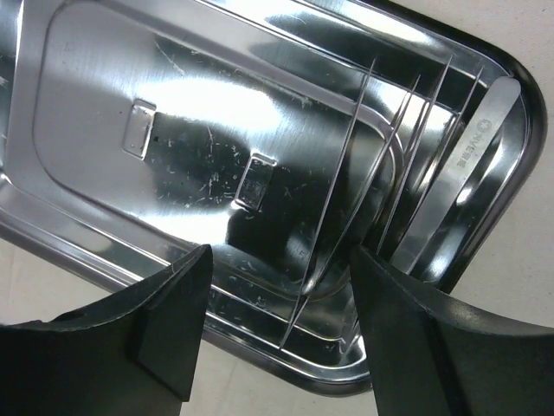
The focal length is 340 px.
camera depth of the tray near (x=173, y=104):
148 millimetres.
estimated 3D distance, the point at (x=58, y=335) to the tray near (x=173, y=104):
120 millimetres.
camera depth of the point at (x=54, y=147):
165 millimetres.
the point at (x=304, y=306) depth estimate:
161 millimetres.
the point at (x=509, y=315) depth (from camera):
144 millimetres.
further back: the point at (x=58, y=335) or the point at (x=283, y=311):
The point at (x=283, y=311).
